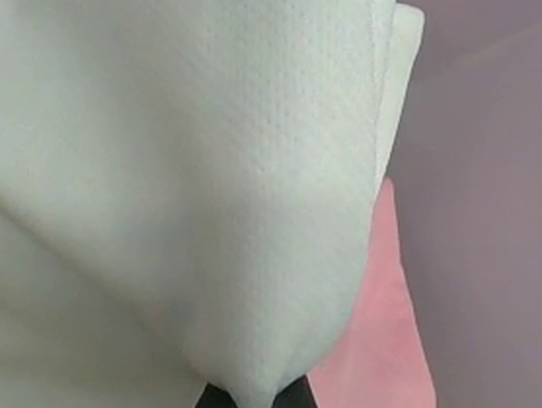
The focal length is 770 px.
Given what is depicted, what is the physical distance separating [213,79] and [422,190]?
14.84 inches

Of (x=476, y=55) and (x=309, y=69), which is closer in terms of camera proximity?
(x=309, y=69)

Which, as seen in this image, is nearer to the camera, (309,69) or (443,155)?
(309,69)

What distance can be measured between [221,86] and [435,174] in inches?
14.68

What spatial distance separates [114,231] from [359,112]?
55mm

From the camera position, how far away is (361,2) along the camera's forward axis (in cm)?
12.1

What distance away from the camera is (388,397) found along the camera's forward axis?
377 millimetres

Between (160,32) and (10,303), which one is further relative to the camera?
(10,303)

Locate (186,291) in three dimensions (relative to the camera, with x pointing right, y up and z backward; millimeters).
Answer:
(-15, -16, -136)

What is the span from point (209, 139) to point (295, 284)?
0.094 feet

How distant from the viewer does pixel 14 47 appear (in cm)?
16.3

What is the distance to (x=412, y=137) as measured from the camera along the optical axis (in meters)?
0.502

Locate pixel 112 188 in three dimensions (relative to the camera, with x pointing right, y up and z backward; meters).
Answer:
(-0.031, 0.003, -0.149)

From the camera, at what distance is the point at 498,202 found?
0.441 meters

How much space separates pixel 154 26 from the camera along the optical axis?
13.7 cm

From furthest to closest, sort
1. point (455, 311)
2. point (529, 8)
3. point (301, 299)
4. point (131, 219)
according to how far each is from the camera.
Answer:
point (455, 311), point (529, 8), point (131, 219), point (301, 299)

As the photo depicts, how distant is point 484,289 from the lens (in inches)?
17.30

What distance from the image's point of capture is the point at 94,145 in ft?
0.499

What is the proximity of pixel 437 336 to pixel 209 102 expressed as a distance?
0.365m

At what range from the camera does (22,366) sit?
0.587ft

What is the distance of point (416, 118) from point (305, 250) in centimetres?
40.1

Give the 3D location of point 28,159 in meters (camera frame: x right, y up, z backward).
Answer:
(-0.049, 0.009, -0.159)

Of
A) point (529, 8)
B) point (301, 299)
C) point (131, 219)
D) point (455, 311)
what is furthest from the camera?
point (455, 311)
